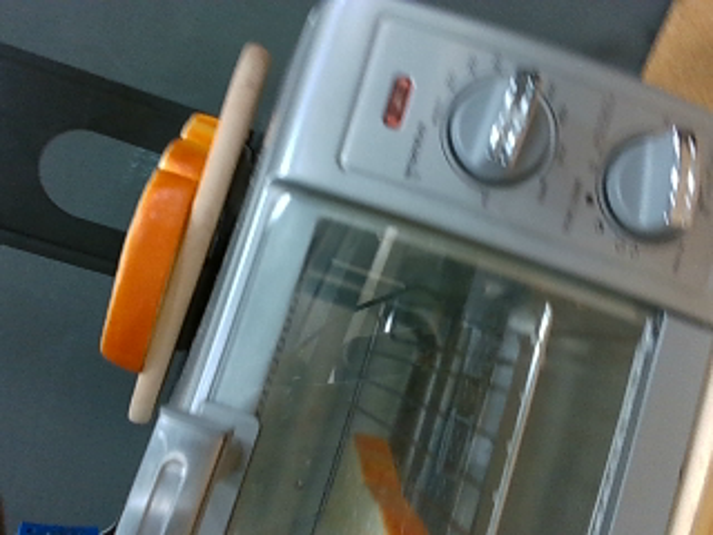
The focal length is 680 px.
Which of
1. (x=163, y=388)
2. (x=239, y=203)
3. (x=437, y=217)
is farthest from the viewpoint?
(x=163, y=388)

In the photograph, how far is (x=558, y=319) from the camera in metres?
0.256

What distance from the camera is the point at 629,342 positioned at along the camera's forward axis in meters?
0.258

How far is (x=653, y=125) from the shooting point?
25.9cm

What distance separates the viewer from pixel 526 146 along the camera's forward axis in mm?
242

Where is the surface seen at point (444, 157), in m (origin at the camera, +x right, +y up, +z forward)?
(0.028, 0.040, 0.248)

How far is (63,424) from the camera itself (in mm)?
507

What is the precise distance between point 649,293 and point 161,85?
377 millimetres

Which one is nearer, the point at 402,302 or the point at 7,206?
the point at 402,302

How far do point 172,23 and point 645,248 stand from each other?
1.261ft

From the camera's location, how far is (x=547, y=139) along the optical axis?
24.7 cm

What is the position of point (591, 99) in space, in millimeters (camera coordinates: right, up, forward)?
(83, 62, 255)

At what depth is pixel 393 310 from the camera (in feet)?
0.882

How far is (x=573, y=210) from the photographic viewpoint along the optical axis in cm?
25.1

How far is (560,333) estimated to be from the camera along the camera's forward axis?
257 mm

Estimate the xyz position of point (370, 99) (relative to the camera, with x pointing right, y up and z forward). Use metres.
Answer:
(0.001, 0.061, 0.251)

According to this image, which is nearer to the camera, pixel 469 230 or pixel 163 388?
pixel 469 230

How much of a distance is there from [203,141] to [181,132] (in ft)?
0.191

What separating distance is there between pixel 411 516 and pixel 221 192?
6.19 inches

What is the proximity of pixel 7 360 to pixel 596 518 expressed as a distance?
0.430 meters

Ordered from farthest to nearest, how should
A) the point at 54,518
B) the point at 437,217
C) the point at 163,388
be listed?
the point at 54,518 > the point at 163,388 > the point at 437,217

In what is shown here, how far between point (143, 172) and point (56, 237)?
0.106 meters

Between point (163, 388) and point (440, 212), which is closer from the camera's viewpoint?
point (440, 212)
